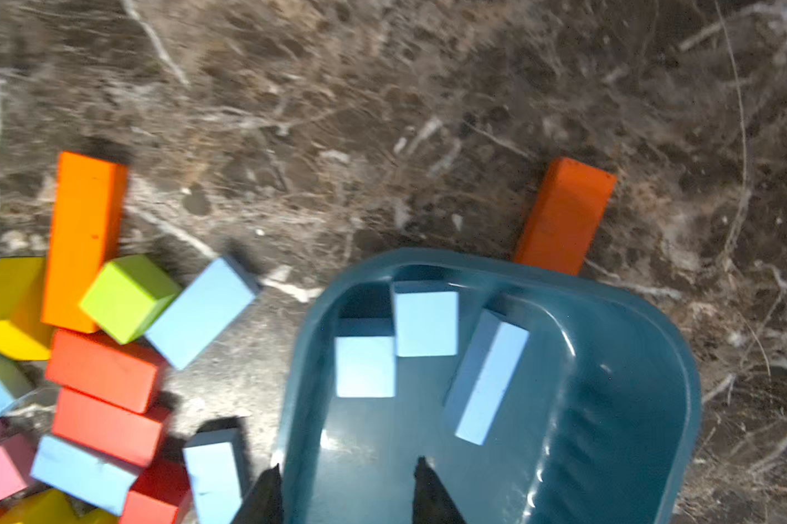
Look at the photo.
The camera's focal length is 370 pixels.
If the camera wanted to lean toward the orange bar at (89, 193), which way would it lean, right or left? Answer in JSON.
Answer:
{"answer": "left"}
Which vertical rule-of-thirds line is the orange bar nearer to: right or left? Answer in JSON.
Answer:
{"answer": "left"}
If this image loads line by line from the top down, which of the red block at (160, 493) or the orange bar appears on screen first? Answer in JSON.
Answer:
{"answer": "the orange bar"}
